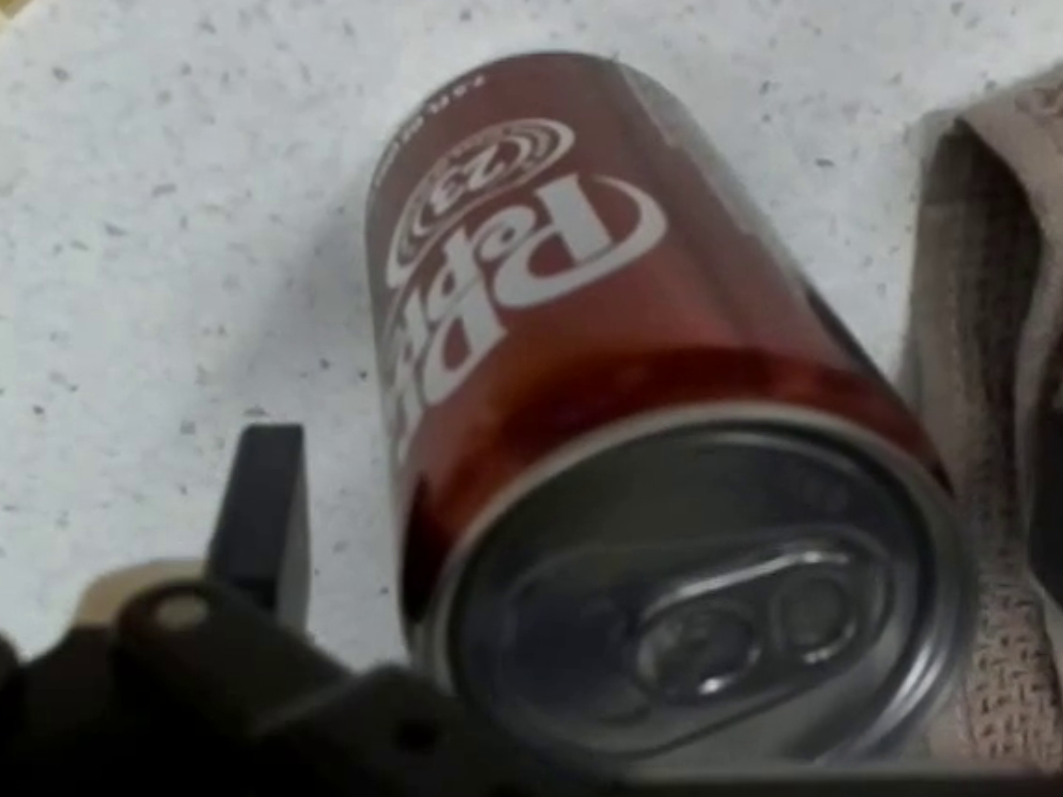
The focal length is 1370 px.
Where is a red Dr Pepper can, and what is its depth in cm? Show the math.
Position in the image: (689, 581)
Opposite edges: (390, 434), (890, 386)
Span in pixels = sqrt((890 - 390)^2 + (434 - 386)^2) = 502 px
Real span ≈ 5.0 cm
Depth = focal length * real span / span in pixels = 1370 * 5.0 / 502 = 13.6 cm
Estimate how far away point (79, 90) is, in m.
0.204
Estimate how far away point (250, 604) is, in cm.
11.8
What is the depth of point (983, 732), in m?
0.268
